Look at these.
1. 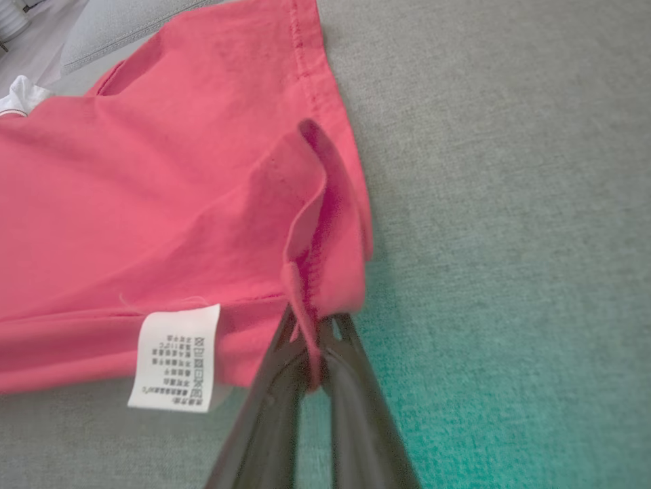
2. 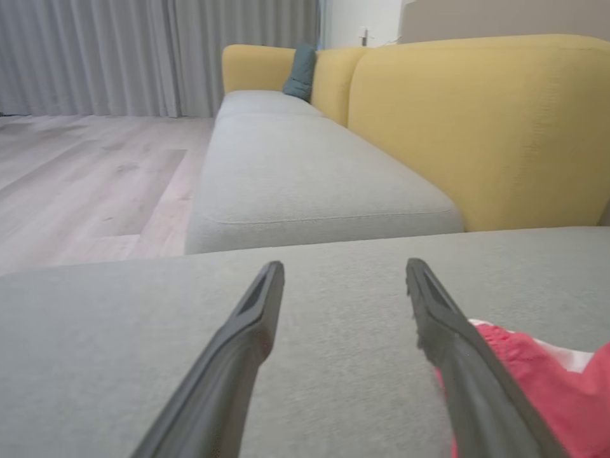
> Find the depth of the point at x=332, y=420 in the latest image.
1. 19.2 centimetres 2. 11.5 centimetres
1.
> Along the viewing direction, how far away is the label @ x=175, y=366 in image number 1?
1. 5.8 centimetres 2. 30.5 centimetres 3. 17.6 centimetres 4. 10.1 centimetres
4.
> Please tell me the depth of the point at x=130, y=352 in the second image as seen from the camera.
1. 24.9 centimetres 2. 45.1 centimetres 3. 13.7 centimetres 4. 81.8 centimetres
1.
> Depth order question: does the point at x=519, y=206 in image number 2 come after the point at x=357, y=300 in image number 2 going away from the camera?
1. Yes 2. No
1.
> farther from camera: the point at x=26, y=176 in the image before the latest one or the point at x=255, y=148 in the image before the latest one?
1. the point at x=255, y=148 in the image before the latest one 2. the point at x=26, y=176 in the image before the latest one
2.
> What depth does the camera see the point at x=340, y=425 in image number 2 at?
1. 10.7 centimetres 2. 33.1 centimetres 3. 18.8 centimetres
3.
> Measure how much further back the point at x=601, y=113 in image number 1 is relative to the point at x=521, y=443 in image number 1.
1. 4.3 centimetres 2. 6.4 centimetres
1.
